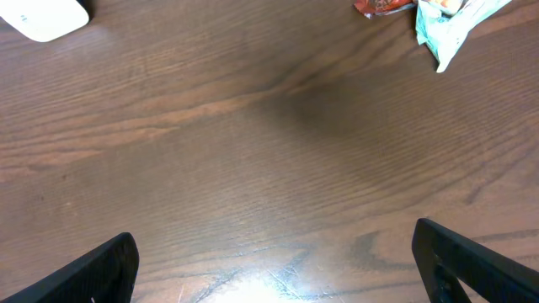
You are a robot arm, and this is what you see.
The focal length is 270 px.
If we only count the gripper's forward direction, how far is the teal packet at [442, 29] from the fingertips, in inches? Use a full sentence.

The teal packet at [442, 29] lies ahead of the gripper tips, along the gripper axis, by 9.8 in.

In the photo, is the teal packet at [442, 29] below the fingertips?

No.

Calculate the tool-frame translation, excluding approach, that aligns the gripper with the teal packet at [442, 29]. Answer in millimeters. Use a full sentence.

Aligning the claw with the teal packet at [442, 29] in the end effector's frame takes 188 mm right and 68 mm up.

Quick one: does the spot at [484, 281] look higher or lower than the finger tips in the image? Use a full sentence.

In the image, the spot at [484, 281] appears lower than the finger tips.

